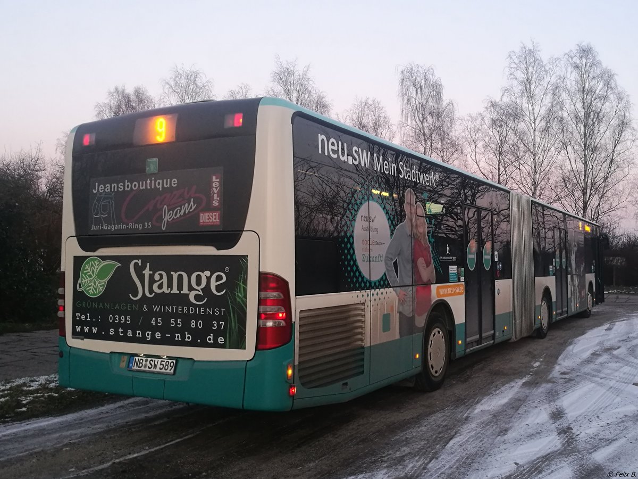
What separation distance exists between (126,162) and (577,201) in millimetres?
34361

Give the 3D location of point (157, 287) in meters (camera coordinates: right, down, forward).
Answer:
(-1.51, 0.45, 5.12)

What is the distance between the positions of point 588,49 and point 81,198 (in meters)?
37.2

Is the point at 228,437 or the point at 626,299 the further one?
the point at 626,299

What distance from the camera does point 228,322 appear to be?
4.75 m

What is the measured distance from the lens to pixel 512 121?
3353 cm

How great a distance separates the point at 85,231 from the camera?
18.4ft

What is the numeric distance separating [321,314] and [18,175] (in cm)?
1233

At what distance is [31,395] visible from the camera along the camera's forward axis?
22.4 feet

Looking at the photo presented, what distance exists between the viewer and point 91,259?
18.1 ft

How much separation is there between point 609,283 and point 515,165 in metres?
10.6

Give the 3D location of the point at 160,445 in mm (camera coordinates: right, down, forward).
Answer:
(-1481, 1923, 5137)

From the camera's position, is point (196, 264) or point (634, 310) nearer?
point (196, 264)

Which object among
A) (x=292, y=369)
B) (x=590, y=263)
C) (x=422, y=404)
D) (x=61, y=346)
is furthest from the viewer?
(x=590, y=263)

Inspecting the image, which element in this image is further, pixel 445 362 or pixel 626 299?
pixel 626 299

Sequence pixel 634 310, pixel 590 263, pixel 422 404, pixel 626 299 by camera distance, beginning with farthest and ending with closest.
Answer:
pixel 626 299, pixel 634 310, pixel 590 263, pixel 422 404

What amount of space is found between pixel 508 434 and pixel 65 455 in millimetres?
4175

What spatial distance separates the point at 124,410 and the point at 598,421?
17.5ft

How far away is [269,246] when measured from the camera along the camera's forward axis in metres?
4.61

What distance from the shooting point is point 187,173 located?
508 centimetres

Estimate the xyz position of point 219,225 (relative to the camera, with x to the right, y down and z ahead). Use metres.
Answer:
(-0.88, -0.12, 4.85)

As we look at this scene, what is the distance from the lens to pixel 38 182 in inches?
722

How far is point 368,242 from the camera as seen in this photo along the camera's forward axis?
19.3ft
